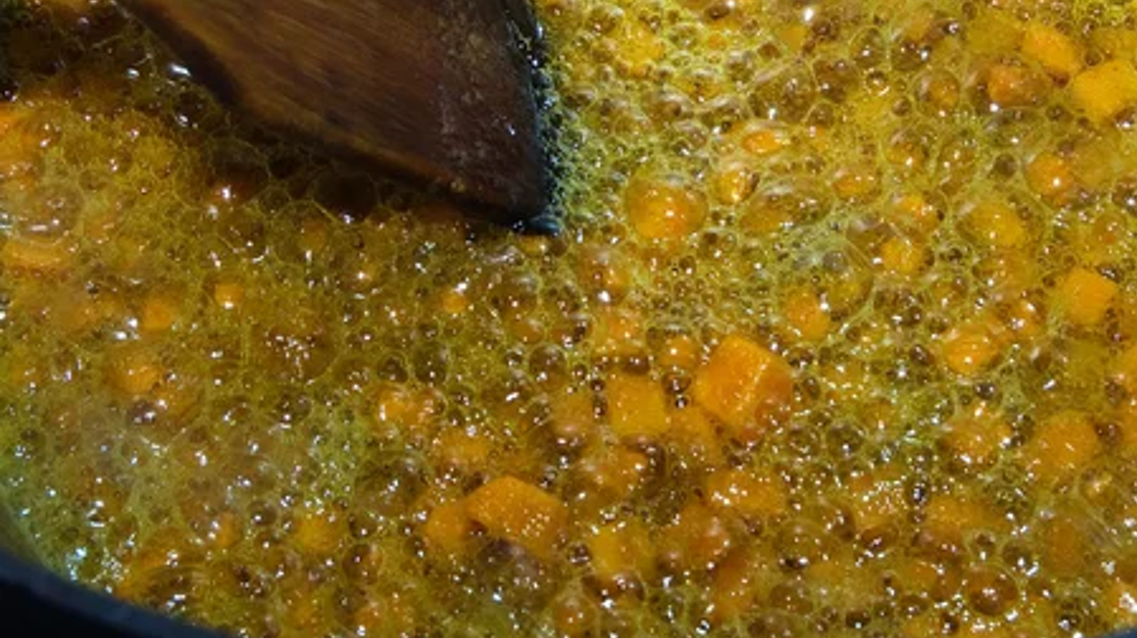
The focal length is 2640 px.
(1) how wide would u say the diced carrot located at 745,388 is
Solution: About 1.4 cm across.
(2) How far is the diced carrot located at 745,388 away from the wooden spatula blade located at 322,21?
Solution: I get 8.5 cm.
